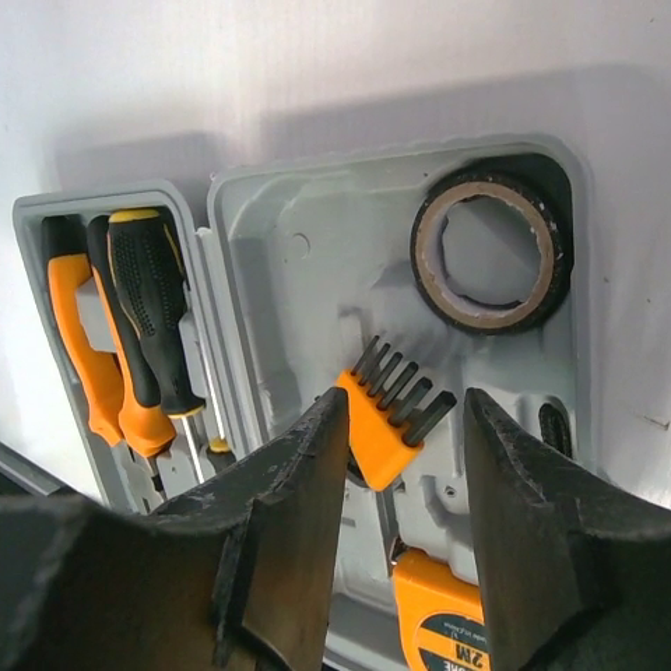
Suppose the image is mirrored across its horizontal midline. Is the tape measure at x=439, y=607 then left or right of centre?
Right

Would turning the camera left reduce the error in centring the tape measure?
No

